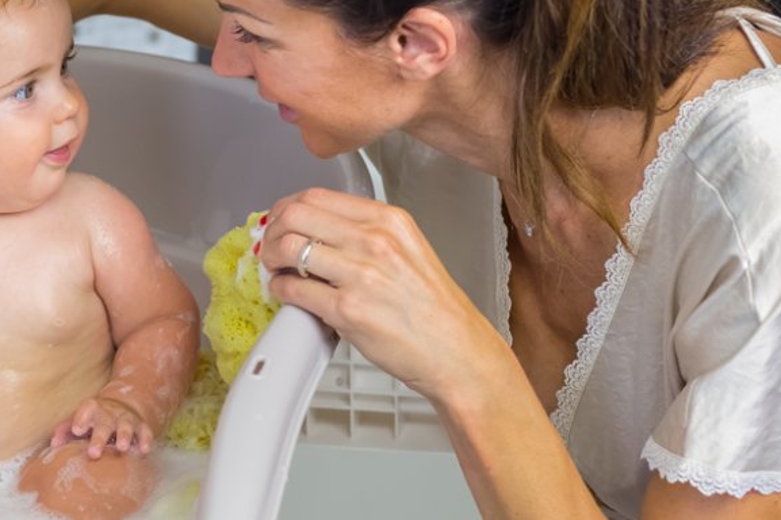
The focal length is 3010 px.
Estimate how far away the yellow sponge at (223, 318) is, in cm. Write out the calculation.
Endpoints: (255, 212), (207, 450)
Physical size ≈ 13.3 cm
Apparent size = sqrt((255 - 207)^2 + (450 - 212)^2) = 243 px
Depth = focal length * physical size / apparent size = 3010 * 13.3 / 243 = 164.7 cm
